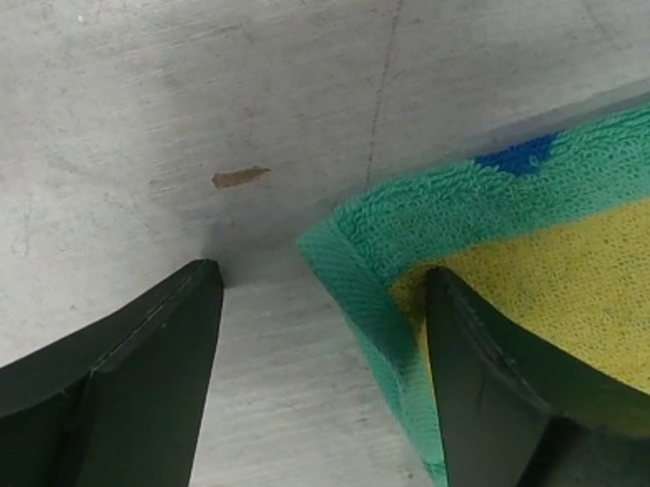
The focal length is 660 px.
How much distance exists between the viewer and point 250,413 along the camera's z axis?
177mm

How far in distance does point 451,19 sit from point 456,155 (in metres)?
0.029

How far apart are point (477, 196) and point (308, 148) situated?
1.47 inches

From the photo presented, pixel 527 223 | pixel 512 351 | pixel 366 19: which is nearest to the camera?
pixel 512 351

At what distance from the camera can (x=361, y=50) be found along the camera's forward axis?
125 mm

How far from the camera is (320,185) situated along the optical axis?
0.140 metres

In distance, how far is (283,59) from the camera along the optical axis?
126 millimetres

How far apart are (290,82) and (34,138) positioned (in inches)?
2.17

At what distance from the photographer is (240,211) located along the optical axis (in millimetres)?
144

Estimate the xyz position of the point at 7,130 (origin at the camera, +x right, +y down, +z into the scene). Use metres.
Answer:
(-0.066, -0.024, 0.135)

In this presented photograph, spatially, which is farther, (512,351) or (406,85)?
(406,85)

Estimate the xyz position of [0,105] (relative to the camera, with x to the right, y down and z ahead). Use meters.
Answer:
(-0.066, -0.028, 0.132)

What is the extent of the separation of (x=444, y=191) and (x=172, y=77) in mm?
61

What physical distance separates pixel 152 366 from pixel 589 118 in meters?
0.096

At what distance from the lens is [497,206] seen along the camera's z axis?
0.457 feet

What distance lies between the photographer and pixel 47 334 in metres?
0.164

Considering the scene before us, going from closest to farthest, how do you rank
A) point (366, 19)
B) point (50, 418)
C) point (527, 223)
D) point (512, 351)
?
point (50, 418), point (512, 351), point (366, 19), point (527, 223)

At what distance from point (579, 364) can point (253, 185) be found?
0.077 metres

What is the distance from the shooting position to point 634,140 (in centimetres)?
13.1

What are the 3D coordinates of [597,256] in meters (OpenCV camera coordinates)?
(0.061, 0.003, 0.146)

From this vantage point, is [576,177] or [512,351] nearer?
[512,351]

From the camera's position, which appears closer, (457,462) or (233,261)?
(457,462)

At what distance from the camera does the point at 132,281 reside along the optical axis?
0.155 metres
